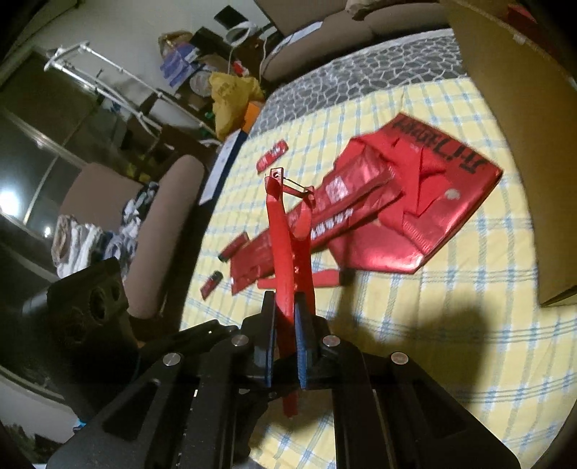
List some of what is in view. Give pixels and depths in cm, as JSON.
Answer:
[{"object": "red rack", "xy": [289, 253], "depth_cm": 11.3}, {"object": "flat red bag", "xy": [433, 217], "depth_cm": 15.2}]

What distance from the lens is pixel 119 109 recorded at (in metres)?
0.856

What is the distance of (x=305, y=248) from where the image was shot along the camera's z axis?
139 mm

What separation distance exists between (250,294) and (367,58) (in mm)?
517

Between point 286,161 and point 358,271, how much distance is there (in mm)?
229

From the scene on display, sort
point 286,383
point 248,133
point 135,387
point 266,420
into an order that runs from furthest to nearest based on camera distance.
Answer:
point 248,133 > point 266,420 > point 286,383 > point 135,387

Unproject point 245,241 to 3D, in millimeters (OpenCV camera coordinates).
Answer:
(-56, 2, 323)

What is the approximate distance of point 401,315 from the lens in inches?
6.03

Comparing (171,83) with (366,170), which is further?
(171,83)

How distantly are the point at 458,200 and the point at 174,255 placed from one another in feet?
2.804

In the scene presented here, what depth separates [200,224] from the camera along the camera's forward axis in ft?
2.866

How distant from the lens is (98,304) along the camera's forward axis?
0.091 meters

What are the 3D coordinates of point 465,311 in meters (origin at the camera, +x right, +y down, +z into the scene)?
(0.138, 0.054, 0.119)

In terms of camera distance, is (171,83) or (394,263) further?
(171,83)

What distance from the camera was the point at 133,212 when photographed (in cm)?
90.2

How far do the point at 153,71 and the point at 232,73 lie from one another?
811 mm

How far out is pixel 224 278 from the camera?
1.078 ft

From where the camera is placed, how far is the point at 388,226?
18.0 centimetres
